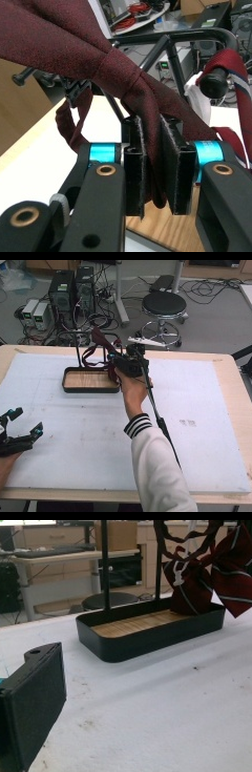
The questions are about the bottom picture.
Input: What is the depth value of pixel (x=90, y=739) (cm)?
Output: 17.4 centimetres
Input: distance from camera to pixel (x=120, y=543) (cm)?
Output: 157.4 centimetres
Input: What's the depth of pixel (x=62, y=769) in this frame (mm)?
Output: 153 millimetres
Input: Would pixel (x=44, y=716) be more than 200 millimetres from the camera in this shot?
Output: No
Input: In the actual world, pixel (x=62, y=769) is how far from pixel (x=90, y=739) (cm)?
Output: 2.7 centimetres
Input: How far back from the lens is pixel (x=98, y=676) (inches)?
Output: 9.9 inches
